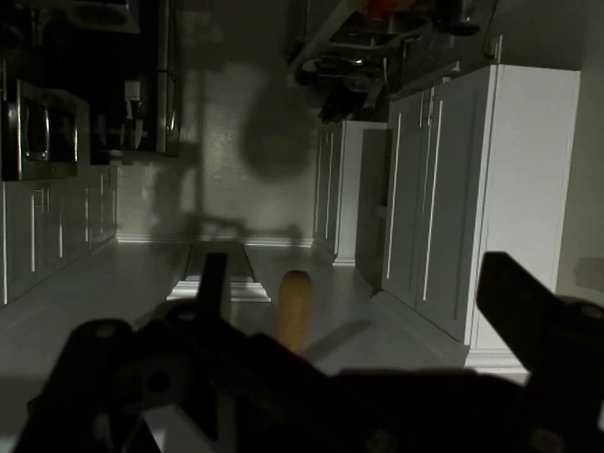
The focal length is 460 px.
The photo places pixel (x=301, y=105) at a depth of 4.41 m.
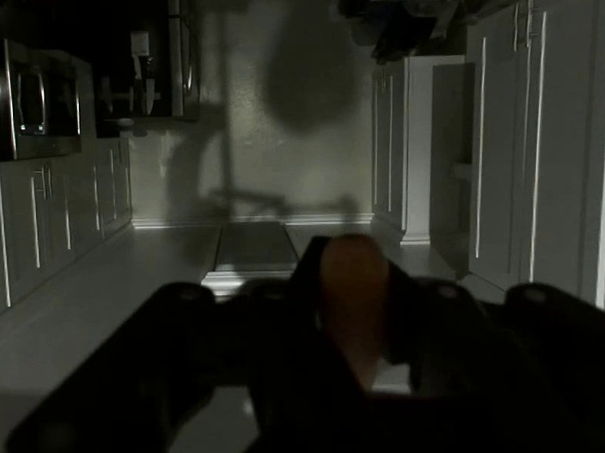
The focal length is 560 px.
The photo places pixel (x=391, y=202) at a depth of 3.93 m.
